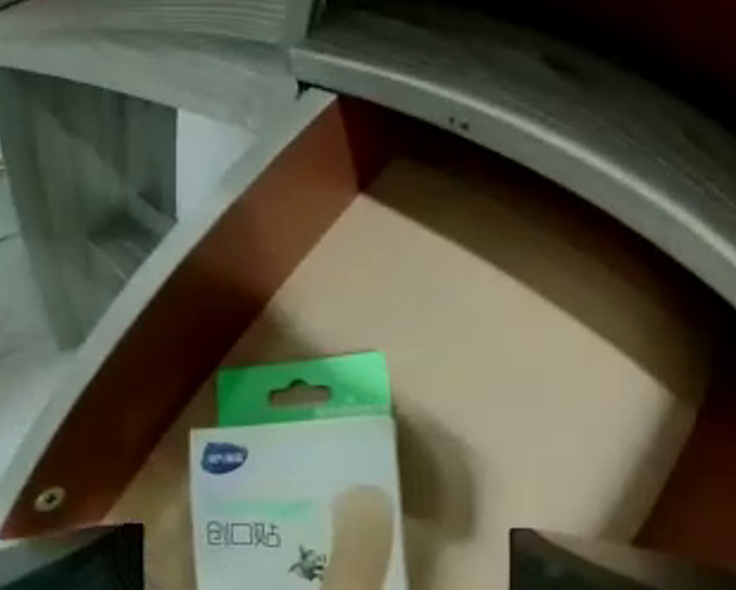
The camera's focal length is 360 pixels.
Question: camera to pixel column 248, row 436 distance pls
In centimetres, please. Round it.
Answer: About 11 centimetres.

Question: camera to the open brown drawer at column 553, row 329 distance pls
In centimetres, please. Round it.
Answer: About 15 centimetres.

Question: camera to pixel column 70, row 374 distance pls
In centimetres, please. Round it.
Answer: About 9 centimetres.

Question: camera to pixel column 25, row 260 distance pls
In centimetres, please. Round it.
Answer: About 55 centimetres.

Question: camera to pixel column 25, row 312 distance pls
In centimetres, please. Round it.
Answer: About 56 centimetres.

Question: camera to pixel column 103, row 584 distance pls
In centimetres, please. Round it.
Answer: About 5 centimetres.

